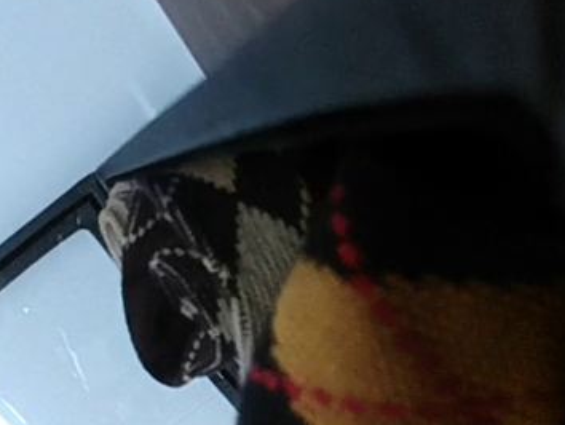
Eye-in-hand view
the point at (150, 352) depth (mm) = 154
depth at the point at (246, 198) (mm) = 118
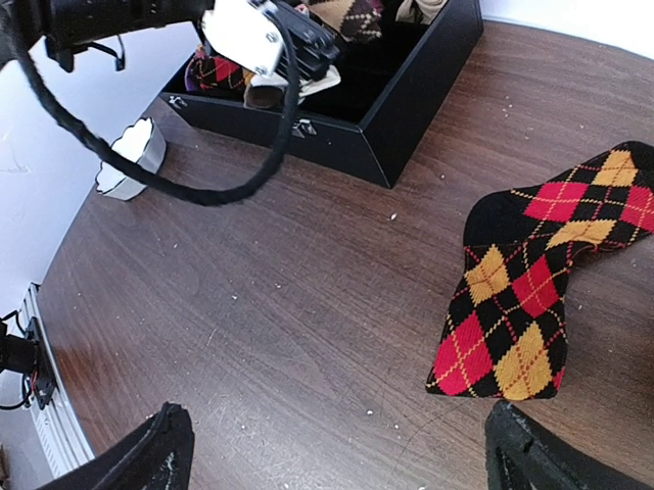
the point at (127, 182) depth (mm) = 424
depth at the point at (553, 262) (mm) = 195
